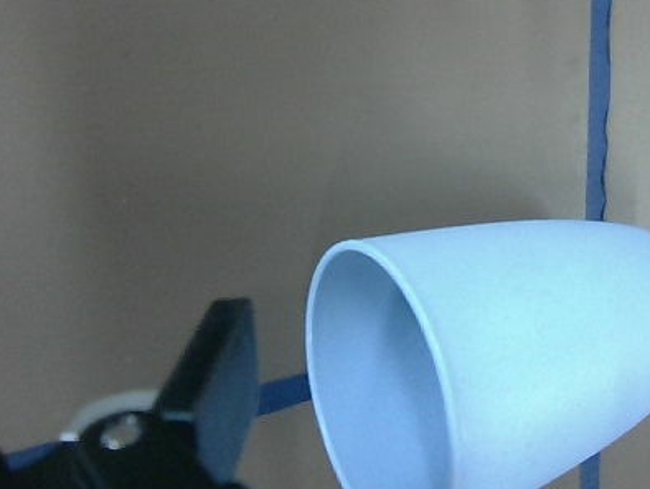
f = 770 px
Question: From the fingertips, how far forward (along the gripper axis) is the cup at [484, 356] (centimetres)?
Answer: About 1.5 centimeters

